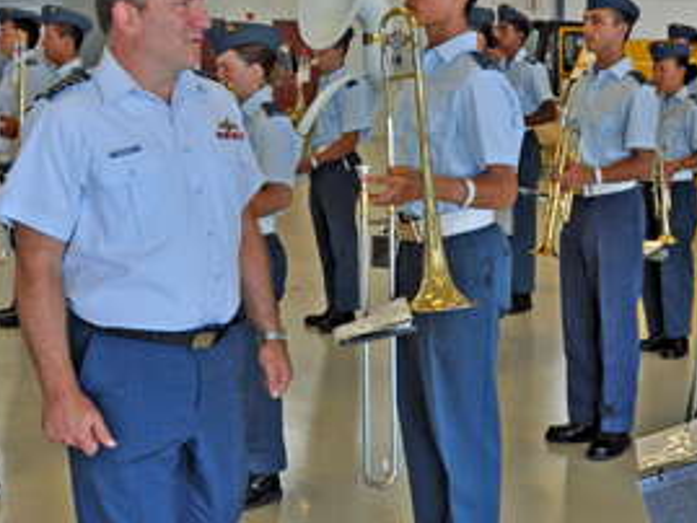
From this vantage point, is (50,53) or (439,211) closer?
(439,211)

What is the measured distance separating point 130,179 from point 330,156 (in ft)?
16.3

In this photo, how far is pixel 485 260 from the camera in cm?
373

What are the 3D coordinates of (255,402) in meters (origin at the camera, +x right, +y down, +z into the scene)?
(-0.36, 0.54, 4.85)

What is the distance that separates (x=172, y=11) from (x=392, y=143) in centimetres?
115

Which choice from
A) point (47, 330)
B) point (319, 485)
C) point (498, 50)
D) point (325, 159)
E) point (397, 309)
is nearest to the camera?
point (47, 330)

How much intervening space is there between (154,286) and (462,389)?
4.30 ft

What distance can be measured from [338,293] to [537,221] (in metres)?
2.27

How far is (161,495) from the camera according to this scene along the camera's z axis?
8.75 feet

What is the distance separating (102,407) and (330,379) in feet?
13.9

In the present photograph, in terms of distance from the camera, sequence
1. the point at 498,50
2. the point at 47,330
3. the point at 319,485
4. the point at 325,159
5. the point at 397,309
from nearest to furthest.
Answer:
the point at 47,330 < the point at 397,309 < the point at 319,485 < the point at 325,159 < the point at 498,50

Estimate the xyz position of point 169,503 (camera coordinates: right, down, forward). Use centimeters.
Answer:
(-38, 51, 268)

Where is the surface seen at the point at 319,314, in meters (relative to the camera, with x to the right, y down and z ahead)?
(-0.19, 0.36, 8.52)

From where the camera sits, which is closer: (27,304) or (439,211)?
(27,304)

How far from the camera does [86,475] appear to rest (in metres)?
2.68

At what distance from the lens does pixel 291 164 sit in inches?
207

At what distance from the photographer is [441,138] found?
3719 mm

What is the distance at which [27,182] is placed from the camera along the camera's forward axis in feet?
8.44

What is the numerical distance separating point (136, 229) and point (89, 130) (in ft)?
0.73

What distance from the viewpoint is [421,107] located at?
11.5 feet

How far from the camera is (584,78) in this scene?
6264 millimetres

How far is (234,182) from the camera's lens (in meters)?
2.83

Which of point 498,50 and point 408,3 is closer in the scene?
point 408,3
